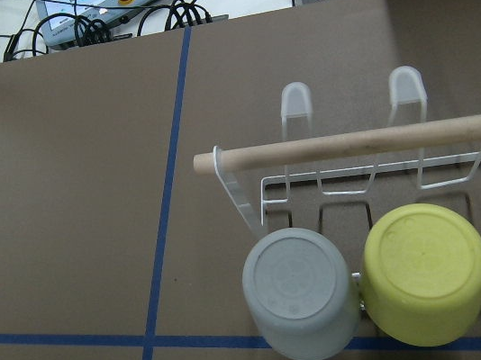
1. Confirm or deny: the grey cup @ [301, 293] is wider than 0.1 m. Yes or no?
No
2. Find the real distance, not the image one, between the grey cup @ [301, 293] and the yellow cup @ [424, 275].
Approximately 0.061 m
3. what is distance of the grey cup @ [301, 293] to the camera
Approximately 0.216 m
